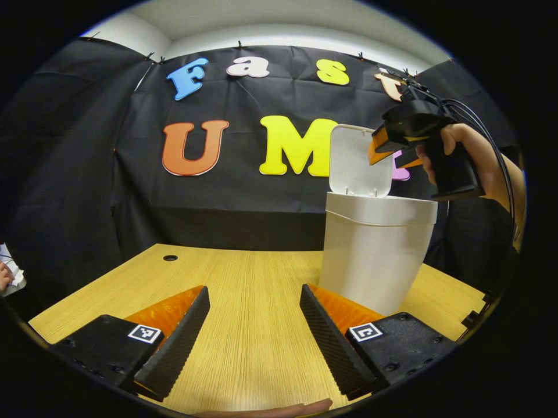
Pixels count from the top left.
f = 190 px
The distance from the camera to the point at (195, 126) is 654 millimeters.
The distance from the wooden desk at pixel (242, 302) to the white garbage bin at pixel (374, 255) is 285 millimeters.
The point at (233, 349) is at a depth of 205 millimeters.
The distance between the lens and the white garbage bin at pixel (374, 255) is 248 millimeters.
The camera's distance to the wooden desk at pixel (242, 302) comes out to 347 millimeters.
The estimated depth of the point at (259, 83) from the camera is 666 millimeters.
